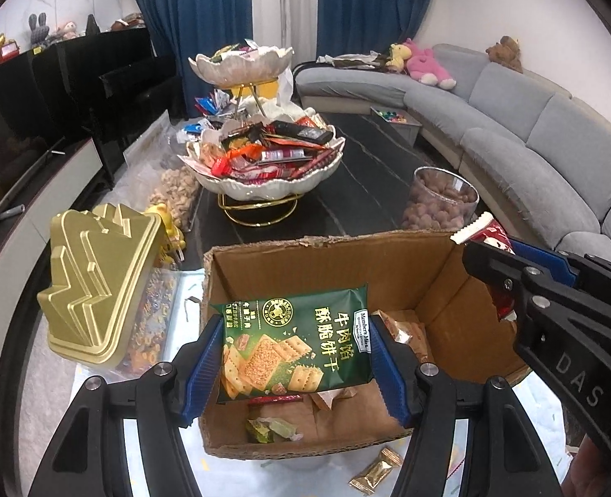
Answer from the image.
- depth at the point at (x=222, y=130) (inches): 18.6
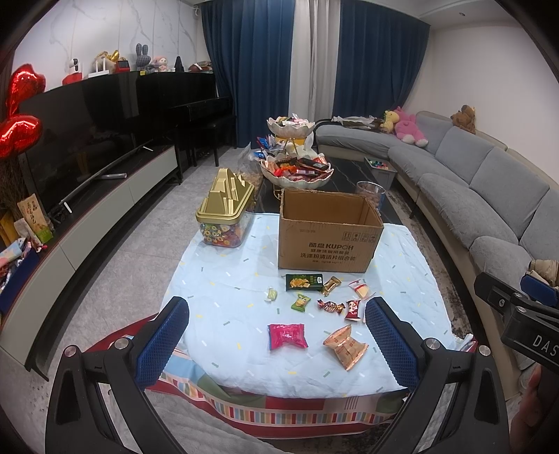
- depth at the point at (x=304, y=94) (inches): 87.9
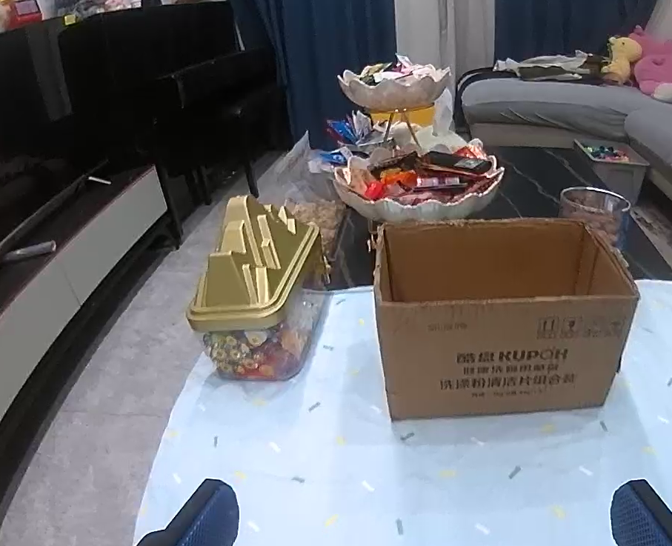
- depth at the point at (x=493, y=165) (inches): 29.0
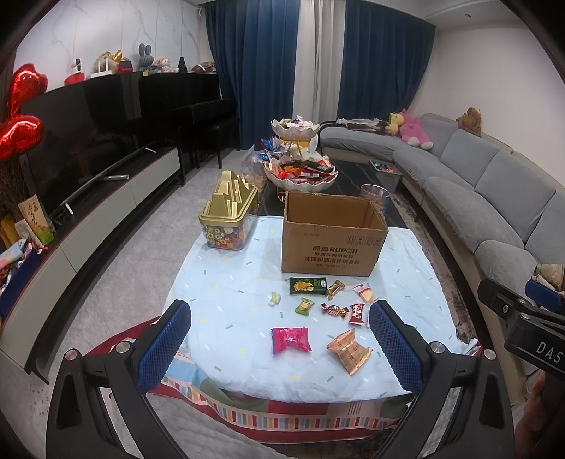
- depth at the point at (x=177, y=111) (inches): 57.2
